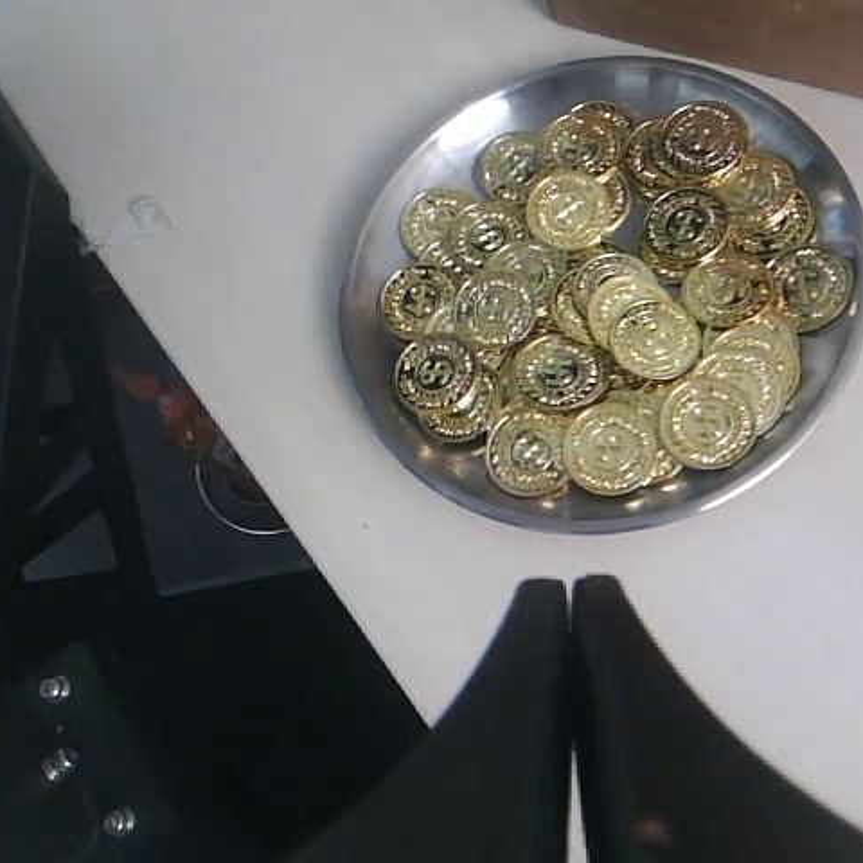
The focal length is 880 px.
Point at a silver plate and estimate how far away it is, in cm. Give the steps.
Pixel: (378, 378)
Edge pixels: (466, 505), (746, 85)
Size in the image = √((746 − 466)² + (505 − 85)²) = 505 px
Actual size ≈ 20.3 cm
Depth = focal length × actual size / size in the image = 880 × 20.3 / 505 = 35.4 cm
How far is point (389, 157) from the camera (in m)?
0.40
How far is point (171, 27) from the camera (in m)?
0.45
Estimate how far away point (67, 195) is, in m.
0.42
